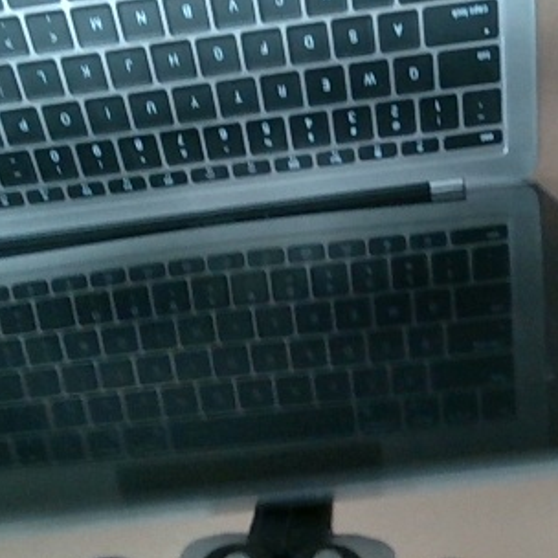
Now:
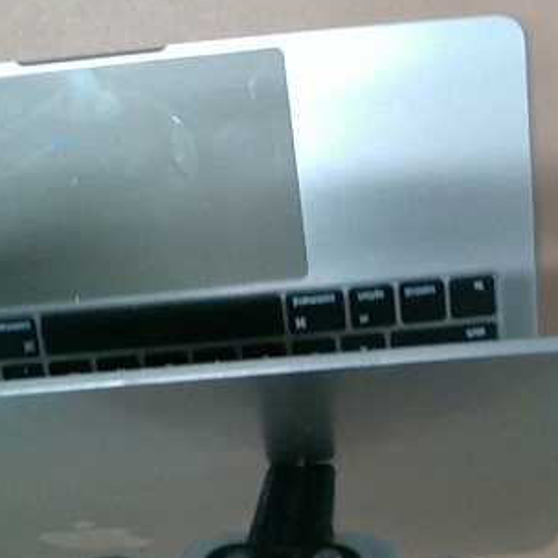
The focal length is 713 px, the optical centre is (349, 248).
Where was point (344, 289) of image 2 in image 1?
out of view
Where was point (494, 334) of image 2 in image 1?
out of view
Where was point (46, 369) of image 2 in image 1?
[69, 17]
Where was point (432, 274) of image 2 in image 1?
out of view
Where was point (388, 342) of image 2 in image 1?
out of view
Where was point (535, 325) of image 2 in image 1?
out of view
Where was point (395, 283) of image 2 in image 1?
out of view
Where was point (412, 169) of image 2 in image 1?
out of view
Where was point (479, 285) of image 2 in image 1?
out of view
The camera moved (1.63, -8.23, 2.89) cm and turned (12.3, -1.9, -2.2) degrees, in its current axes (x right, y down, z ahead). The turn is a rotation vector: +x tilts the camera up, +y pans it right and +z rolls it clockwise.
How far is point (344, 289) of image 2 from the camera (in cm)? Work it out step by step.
Same point in image 1: out of view, so can't triangulate
Depth ≈ 26.9 cm
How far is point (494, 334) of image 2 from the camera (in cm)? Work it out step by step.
Same point in image 1: out of view, so can't triangulate
Depth ≈ 27.2 cm
